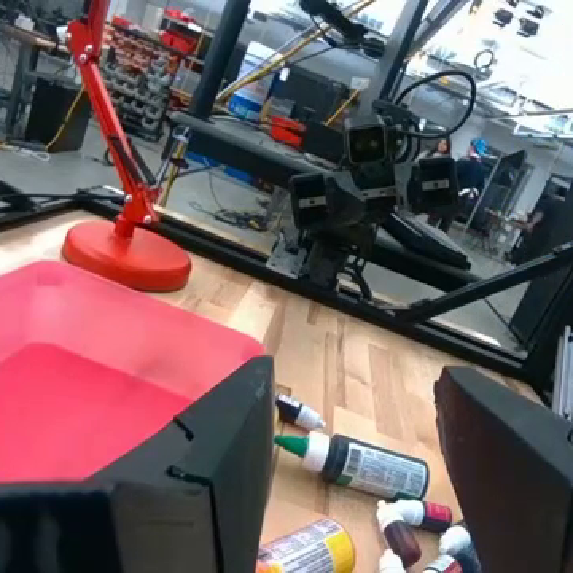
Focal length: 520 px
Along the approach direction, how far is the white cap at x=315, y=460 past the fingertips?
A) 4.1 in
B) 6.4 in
B) 6.4 in
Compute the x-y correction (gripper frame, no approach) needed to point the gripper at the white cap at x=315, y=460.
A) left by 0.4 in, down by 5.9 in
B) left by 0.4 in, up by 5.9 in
A) left by 0.4 in, down by 5.9 in
